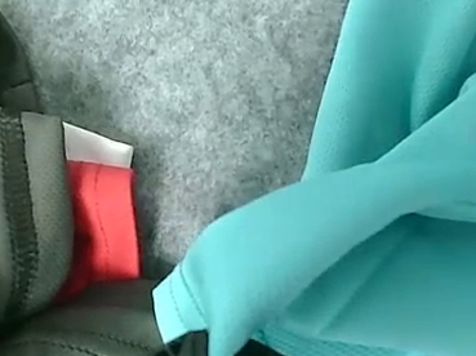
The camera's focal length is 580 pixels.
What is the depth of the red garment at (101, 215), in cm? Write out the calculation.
True span ≈ 4.8 cm
Edge pixels: (100, 281), (103, 137)
Span in the image = √((103 - 100)² + (281 - 137)²) = 144 px
Distance = focal length × true span / span in the image = 580 × 4.8 / 144 = 19.3 cm
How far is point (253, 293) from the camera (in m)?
0.126
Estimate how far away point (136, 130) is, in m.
0.201
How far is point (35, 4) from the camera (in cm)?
21.0
